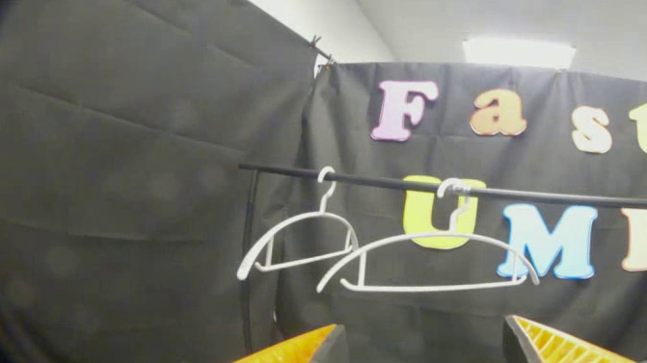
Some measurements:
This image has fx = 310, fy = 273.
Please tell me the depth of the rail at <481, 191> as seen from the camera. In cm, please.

Estimated at 44.5 cm.

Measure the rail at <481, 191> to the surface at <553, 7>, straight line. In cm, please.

Roughly 258.6 cm.

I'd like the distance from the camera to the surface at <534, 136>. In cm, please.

The depth is 103.6 cm.

